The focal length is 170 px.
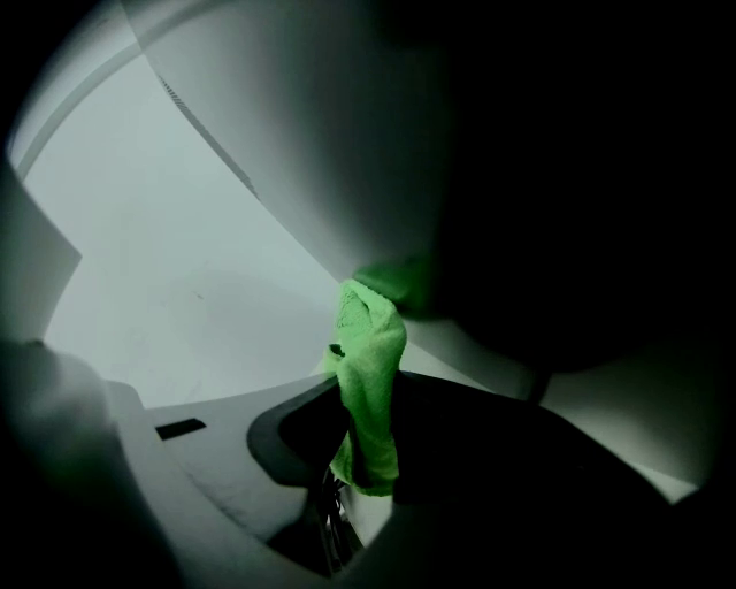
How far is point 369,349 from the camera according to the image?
9.3 centimetres

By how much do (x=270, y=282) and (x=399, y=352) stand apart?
11.29 inches

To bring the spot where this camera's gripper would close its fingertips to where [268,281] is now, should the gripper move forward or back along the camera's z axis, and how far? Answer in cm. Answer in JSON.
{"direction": "forward", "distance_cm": 18.4}

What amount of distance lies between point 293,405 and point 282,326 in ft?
0.947

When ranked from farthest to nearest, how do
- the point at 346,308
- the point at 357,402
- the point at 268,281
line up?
the point at 268,281 > the point at 346,308 > the point at 357,402

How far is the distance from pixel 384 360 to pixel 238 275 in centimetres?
31.6

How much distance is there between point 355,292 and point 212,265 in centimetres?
32.0

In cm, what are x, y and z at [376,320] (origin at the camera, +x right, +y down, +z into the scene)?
(0.3, 1.8, 10.1)

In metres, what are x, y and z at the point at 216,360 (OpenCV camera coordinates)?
(-0.313, 0.145, 0.266)

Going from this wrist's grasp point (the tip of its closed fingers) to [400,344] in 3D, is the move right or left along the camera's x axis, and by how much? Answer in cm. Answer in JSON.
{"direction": "right", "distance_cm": 2.3}

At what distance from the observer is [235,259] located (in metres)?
0.265

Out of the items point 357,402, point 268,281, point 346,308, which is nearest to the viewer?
point 357,402

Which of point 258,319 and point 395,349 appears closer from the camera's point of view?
point 395,349

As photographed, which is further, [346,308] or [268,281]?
[268,281]

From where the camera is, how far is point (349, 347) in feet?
0.327

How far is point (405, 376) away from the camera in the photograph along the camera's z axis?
3.43 inches

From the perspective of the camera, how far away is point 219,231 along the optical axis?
0.804 feet

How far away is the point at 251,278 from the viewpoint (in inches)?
11.03

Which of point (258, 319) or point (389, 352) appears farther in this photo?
point (258, 319)

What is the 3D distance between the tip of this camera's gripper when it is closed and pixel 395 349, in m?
0.031

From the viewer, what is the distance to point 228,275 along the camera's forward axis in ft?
0.872

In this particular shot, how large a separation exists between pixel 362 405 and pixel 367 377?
16mm

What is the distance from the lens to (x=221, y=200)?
236 mm

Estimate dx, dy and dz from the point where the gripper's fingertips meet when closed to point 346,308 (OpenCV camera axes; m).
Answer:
(-0.009, -0.040, 0.004)

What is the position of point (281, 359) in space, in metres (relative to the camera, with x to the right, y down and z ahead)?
(-0.187, 0.145, 0.318)

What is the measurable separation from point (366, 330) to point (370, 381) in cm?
2.9

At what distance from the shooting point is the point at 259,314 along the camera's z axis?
295 mm
